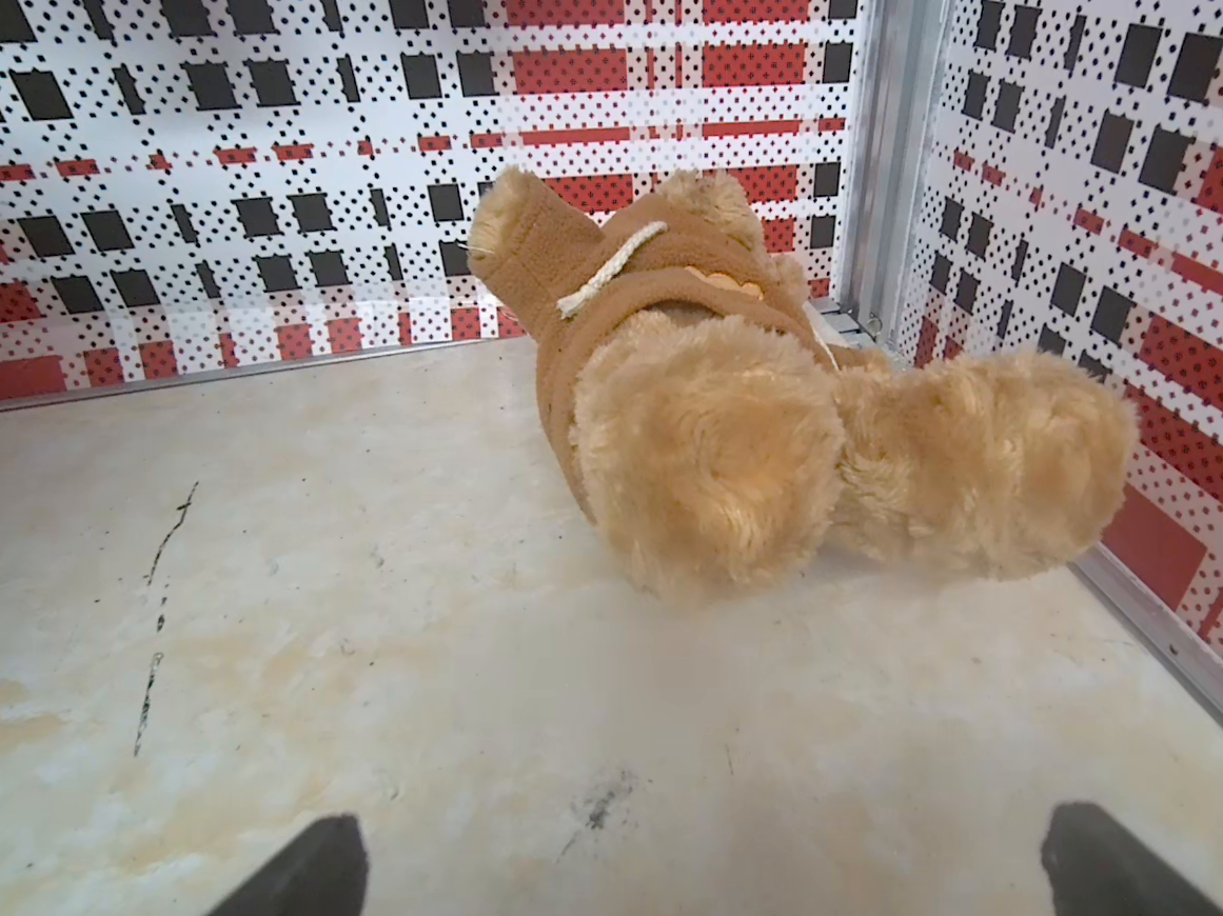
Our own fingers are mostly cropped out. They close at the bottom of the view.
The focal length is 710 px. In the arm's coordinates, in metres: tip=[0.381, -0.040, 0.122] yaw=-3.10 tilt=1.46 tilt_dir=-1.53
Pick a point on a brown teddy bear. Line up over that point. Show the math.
Brown teddy bear: at (773, 394)
Where the gripper would land: below the picture
Error right in the picture ≈ 0.016 m
Error up in the picture ≈ 0.095 m
Picture right, in the arm's axes = (cos(yaw), sin(yaw)) = (cos(-3.10), sin(-3.10)) = (-0.999, -0.042)
Picture up, in the arm's axes = (-sin(yaw), cos(yaw)) = (0.042, -0.999)
Move = error right × picture right + error up × picture up = 0.016 × (-0.999, -0.042) + 0.095 × (0.042, -0.999) = (-0.012, -0.096) m
Target = tip + move = (0.381, -0.040) + (-0.012, -0.096) = (0.369, -0.136) m
Length of the move = √((-0.012)² + (-0.096)²) = 0.097 m
Lined up before moving (within 0.02 m)? 0.097 ≥ 0.02, so no
